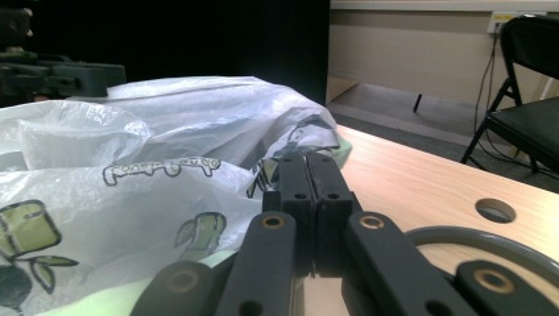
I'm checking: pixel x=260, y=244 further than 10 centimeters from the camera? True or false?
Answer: false
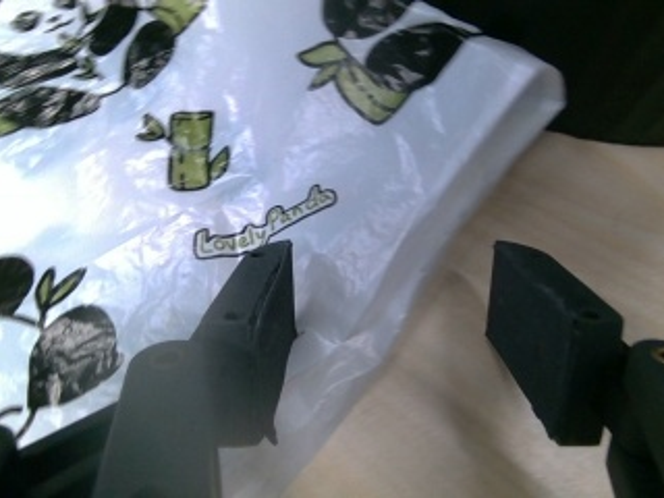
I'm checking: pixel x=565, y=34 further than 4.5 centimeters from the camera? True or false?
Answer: true
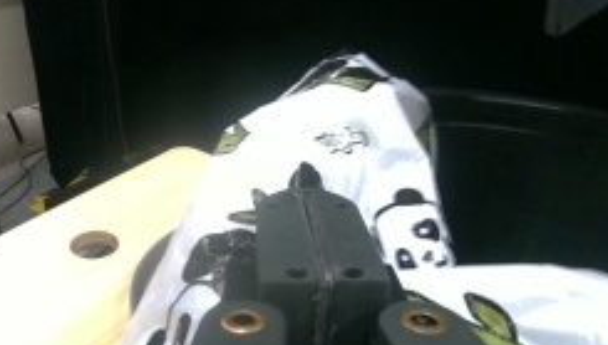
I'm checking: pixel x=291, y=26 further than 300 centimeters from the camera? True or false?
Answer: false
